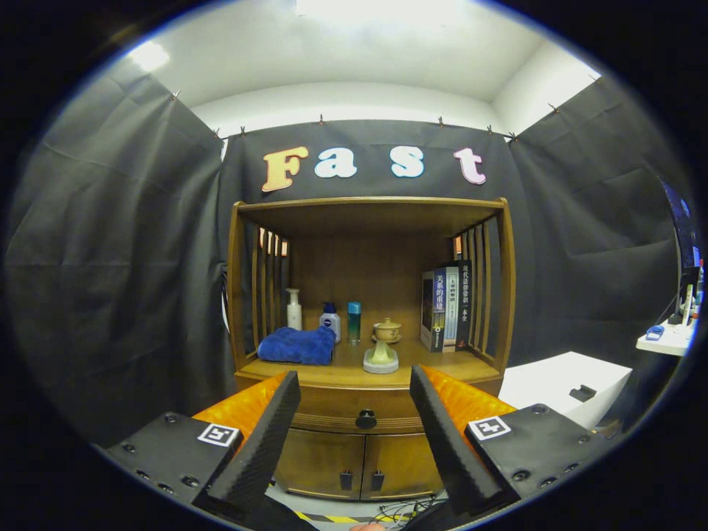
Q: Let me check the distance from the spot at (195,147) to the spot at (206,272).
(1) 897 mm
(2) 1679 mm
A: (1)
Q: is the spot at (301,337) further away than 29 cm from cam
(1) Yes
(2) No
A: (1)
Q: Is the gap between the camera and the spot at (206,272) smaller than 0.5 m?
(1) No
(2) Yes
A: (1)
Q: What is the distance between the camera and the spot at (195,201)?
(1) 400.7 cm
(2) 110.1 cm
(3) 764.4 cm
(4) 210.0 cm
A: (2)
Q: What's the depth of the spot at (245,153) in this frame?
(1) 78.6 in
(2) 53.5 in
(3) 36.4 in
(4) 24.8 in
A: (2)
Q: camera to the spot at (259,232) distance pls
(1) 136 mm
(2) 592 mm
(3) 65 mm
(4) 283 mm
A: (2)
